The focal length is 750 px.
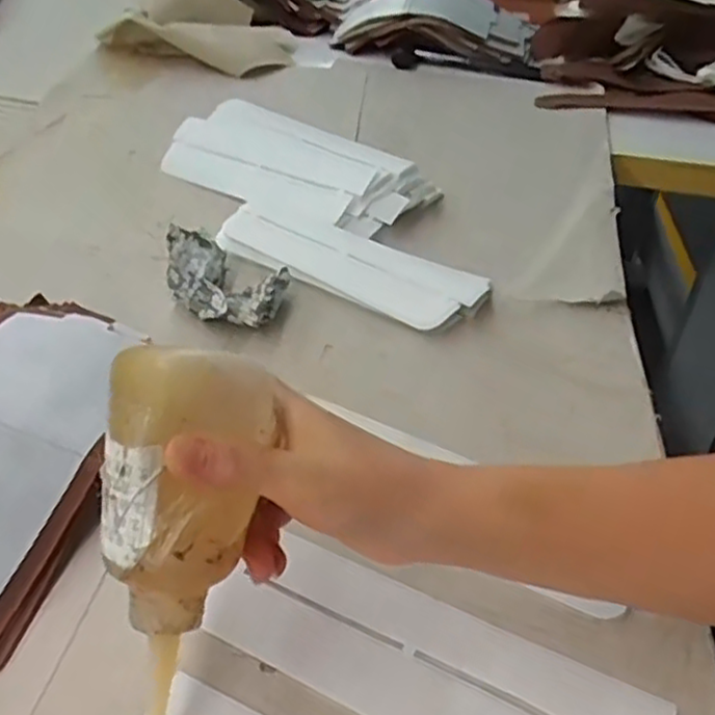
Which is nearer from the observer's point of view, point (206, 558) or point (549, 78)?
point (206, 558)

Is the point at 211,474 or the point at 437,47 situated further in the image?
the point at 437,47

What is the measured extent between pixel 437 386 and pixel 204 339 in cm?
17.1

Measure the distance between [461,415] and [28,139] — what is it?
0.57m

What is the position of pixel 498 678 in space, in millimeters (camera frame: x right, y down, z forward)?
(64, 147, 341)

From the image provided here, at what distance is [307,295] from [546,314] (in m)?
0.19

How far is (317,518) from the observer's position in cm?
29.6

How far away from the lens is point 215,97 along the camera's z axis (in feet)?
3.03

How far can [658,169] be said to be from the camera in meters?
0.83

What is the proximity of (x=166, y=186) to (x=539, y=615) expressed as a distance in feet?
1.76

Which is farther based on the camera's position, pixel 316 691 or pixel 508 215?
pixel 508 215

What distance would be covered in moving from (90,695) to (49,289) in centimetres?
34.9

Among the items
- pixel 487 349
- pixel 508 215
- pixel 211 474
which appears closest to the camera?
pixel 211 474

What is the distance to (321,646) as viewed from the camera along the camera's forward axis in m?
0.35

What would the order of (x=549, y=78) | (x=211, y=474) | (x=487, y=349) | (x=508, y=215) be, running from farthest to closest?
(x=549, y=78) > (x=508, y=215) > (x=487, y=349) > (x=211, y=474)

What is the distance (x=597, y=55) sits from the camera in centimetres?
106.0

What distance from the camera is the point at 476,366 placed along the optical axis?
0.53 metres

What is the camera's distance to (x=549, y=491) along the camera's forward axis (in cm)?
32.1

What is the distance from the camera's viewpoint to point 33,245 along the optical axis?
0.64 m

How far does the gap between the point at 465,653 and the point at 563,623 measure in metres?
0.05

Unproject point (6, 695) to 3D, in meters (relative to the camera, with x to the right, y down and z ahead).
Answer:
(-0.153, 0.148, 0.326)

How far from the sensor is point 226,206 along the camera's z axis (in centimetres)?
68.7

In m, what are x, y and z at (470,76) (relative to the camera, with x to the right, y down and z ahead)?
(0.154, -0.385, 1.021)
